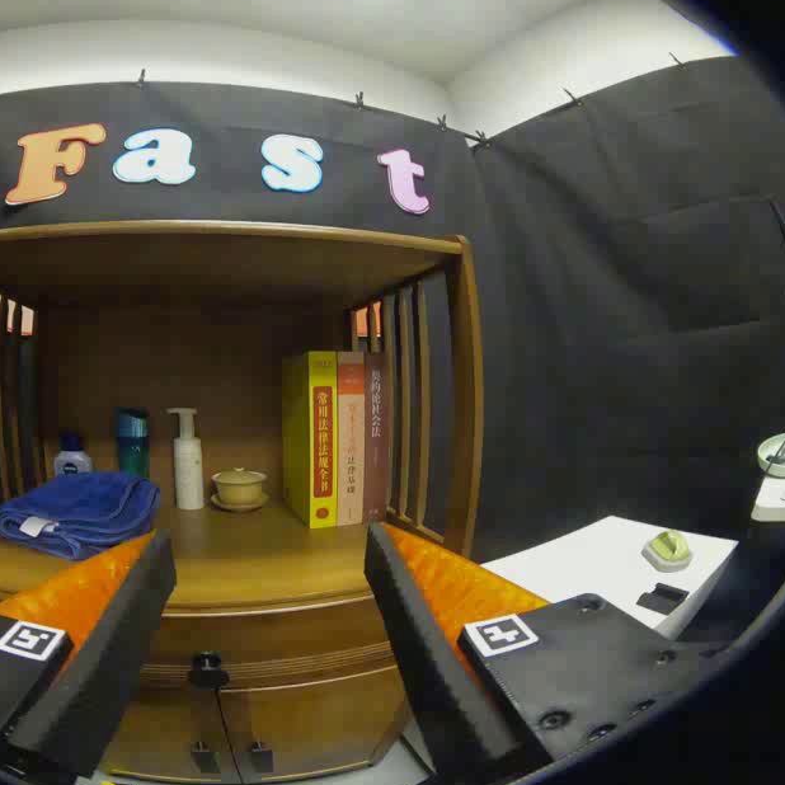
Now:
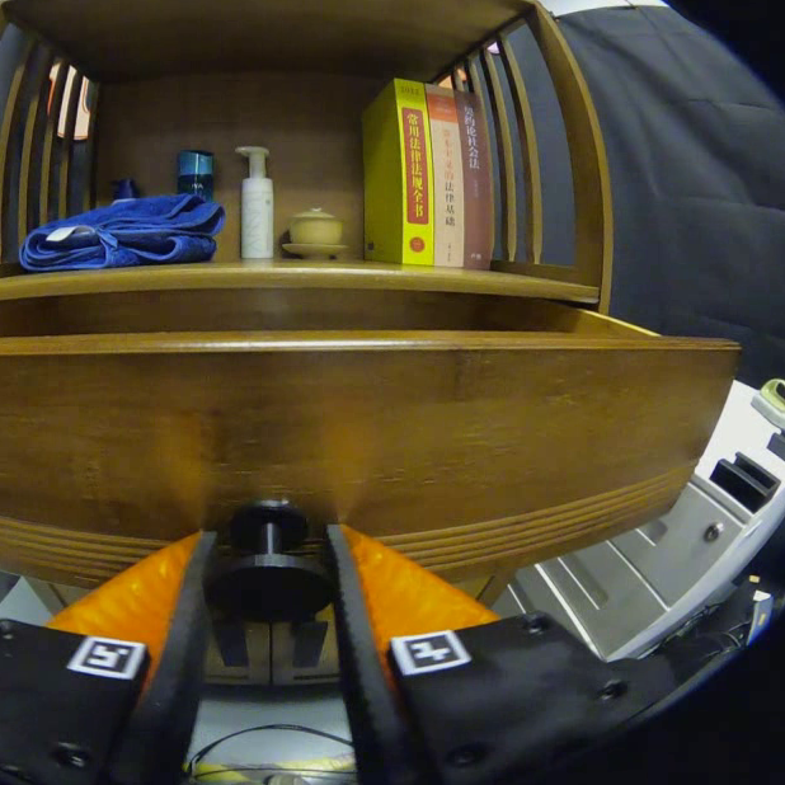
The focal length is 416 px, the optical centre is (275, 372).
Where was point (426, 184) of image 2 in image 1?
[331, 463]
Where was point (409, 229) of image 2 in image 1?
[316, 501]
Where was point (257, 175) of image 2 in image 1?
[187, 435]
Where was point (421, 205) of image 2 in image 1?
[326, 481]
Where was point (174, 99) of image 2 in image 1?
[111, 338]
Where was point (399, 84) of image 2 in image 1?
[314, 357]
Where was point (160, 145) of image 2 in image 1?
[100, 388]
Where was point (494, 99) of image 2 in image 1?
[401, 360]
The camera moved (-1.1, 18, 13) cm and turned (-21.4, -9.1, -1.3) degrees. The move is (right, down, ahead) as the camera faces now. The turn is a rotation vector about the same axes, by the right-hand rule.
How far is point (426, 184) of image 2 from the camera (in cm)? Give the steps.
Match in image 1: (331, 463)
Lens distortion: too large to triangulate
Depth by eye ≈ 40.9 cm
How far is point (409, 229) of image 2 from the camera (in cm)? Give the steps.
Match in image 1: (316, 501)
Lens distortion: too large to triangulate
Depth by eye ≈ 42.4 cm
